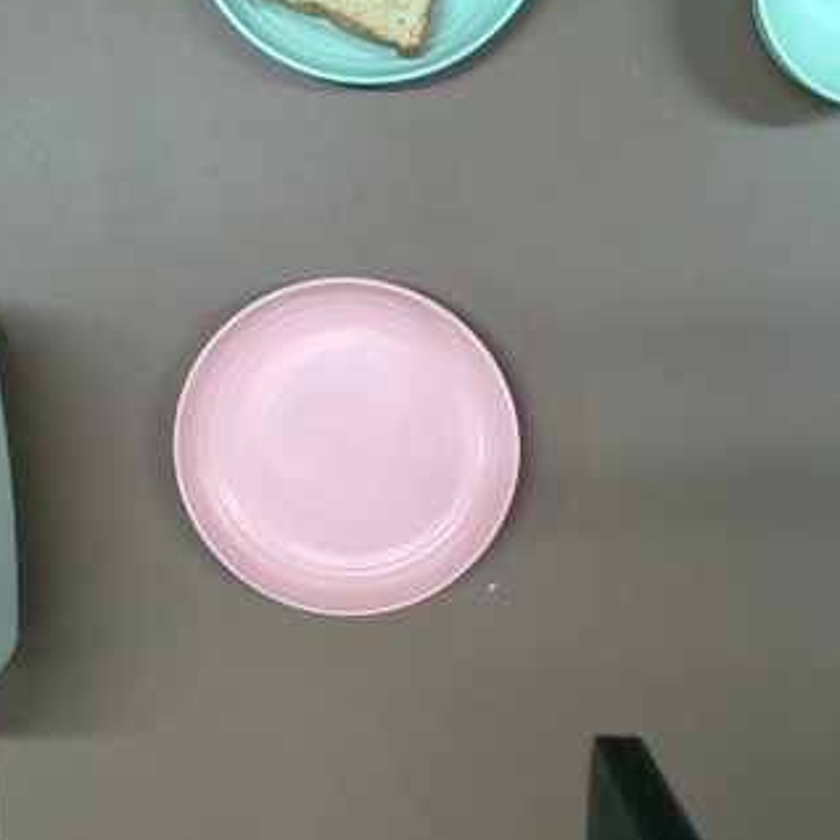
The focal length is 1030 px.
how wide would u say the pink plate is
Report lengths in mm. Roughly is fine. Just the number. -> 200
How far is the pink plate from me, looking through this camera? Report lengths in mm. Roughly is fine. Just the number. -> 608
